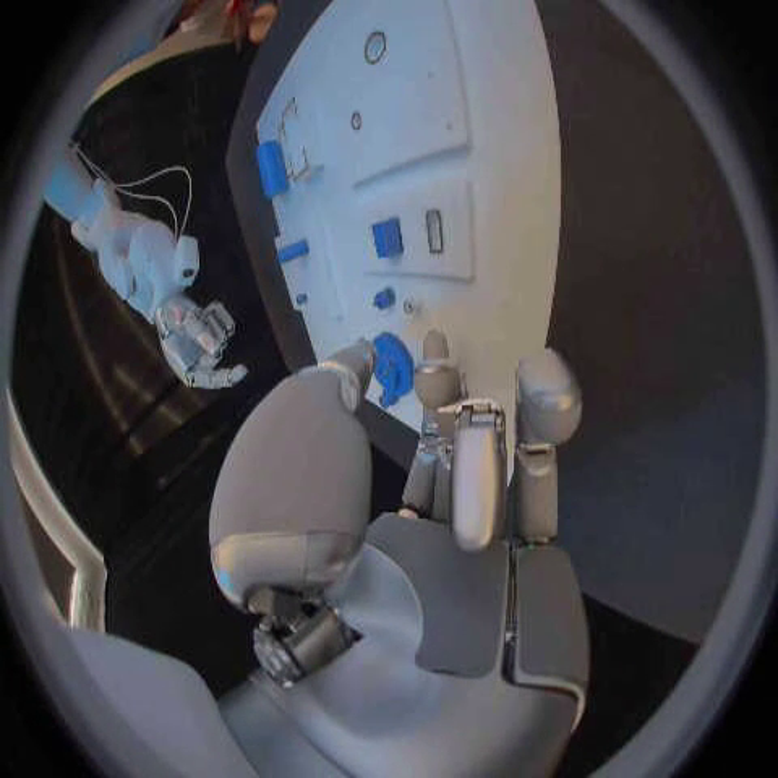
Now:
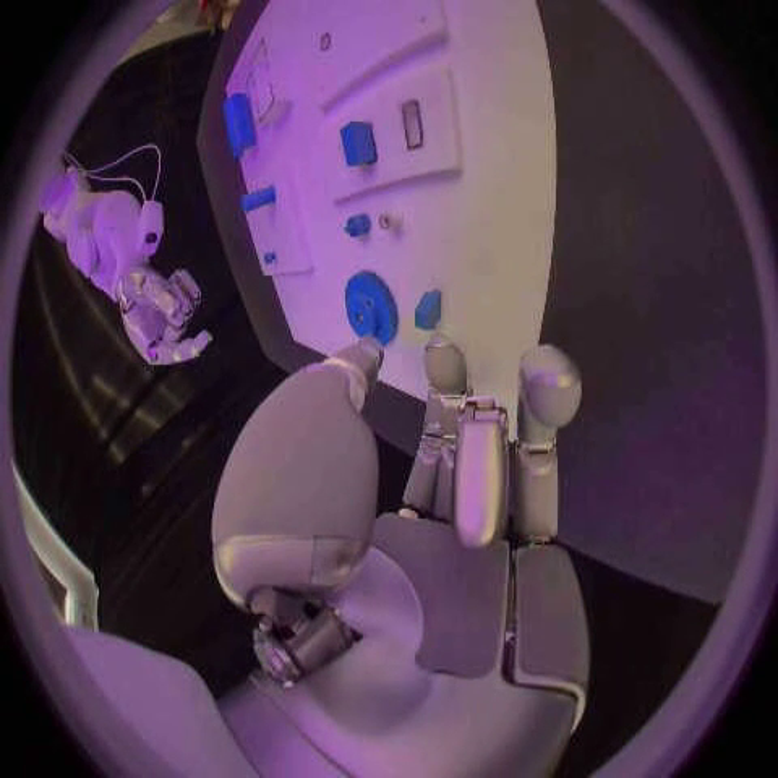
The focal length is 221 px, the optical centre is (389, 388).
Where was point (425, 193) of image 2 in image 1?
[443, 288]
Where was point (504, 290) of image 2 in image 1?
[504, 377]
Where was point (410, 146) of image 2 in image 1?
[432, 250]
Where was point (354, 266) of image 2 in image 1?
[380, 328]
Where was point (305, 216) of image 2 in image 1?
[336, 275]
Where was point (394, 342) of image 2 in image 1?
[409, 393]
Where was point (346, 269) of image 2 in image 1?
[373, 328]
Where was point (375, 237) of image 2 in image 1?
[399, 313]
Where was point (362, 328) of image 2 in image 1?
[385, 381]
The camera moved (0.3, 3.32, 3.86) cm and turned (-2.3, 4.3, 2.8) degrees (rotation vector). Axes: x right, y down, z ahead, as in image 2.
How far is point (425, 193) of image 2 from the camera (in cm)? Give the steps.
Match in image 1: (443, 288)
Lens distortion: too large to triangulate
Estimated depth ≈ 12.4 cm
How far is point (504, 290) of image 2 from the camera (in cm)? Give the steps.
Match in image 1: (504, 377)
Lens distortion: too large to triangulate
Estimated depth ≈ 12.6 cm
